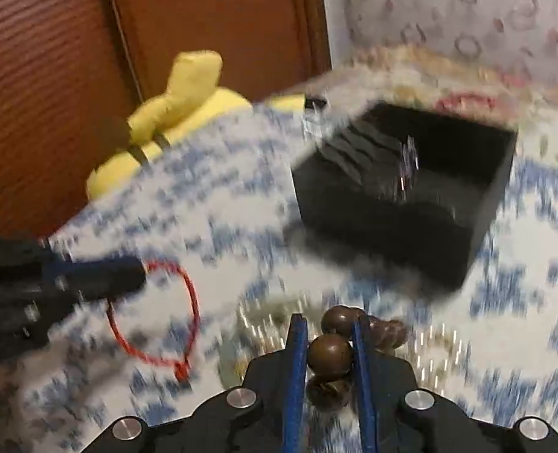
further back: pixel (338, 61) or pixel (327, 237): Pixel (338, 61).
pixel (476, 358) camera distance: 17.5 centimetres.
pixel (406, 269) camera range: 23.4 centimetres.
pixel (285, 196) depth estimate: 32.4 centimetres.
more remote of pixel (276, 241) and pixel (482, 263): Pixel (276, 241).
real distance pixel (285, 196) to pixel (476, 358): 20.6 centimetres.
Euclidean distance pixel (327, 237) to pixel (276, 241): 3.9 centimetres.
